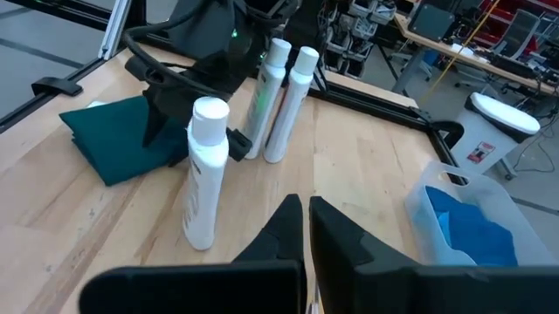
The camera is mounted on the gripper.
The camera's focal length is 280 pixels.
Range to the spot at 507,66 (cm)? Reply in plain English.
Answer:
In this image, the depth of the spot at 507,66 is roughly 212 cm.
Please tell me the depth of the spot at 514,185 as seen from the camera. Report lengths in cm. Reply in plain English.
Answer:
In camera coordinates, the spot at 514,185 has a depth of 246 cm.
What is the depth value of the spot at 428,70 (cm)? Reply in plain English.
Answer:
From the look of it, the spot at 428,70 is 405 cm from the camera.
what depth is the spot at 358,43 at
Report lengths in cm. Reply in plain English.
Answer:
The spot at 358,43 sits 222 cm from the camera.
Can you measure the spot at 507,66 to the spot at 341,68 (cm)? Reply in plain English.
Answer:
The Euclidean distance from the spot at 507,66 to the spot at 341,68 measures 124 cm.
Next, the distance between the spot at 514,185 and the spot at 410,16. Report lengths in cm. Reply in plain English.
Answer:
Taking depth into account, the spot at 514,185 and the spot at 410,16 are 173 cm apart.
